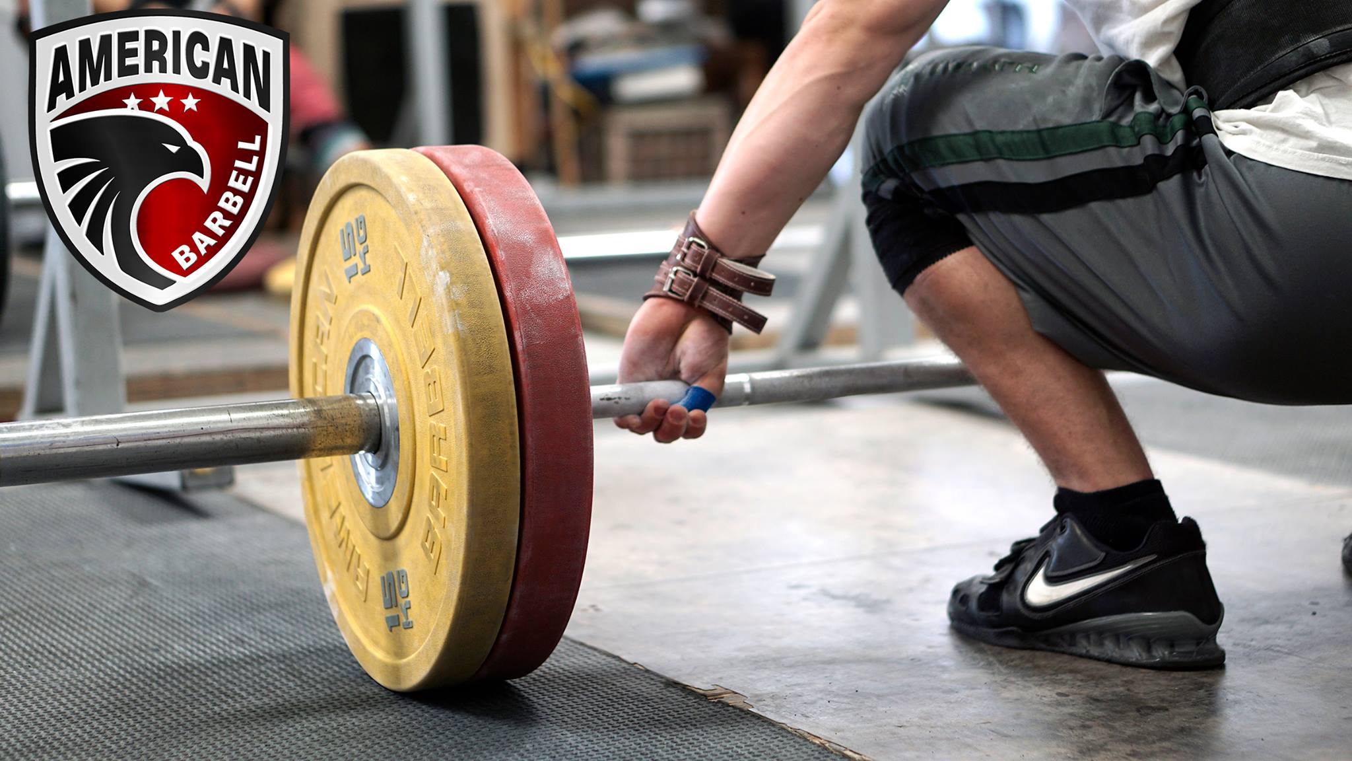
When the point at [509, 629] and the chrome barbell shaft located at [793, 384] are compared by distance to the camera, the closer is the point at [509, 629].
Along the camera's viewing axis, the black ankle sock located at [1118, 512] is 2.17 m out.
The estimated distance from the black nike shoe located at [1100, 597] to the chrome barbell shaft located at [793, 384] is 0.40 m.
